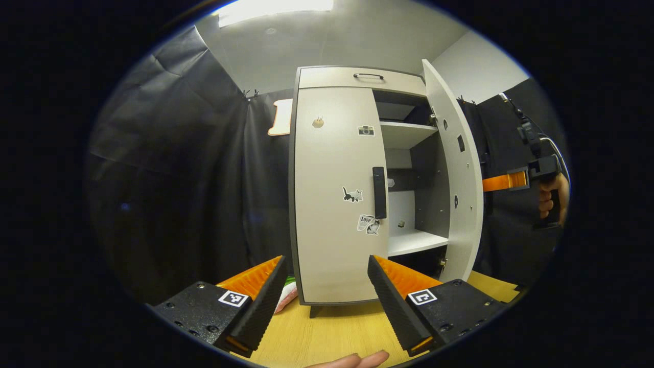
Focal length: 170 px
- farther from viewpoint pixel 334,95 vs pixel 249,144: pixel 249,144
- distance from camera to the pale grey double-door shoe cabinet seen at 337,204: 0.41 meters
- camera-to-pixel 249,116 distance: 0.91 meters
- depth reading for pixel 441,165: 0.46 meters
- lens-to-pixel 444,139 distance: 0.41 meters
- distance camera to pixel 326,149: 0.42 meters
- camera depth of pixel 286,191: 0.87 meters
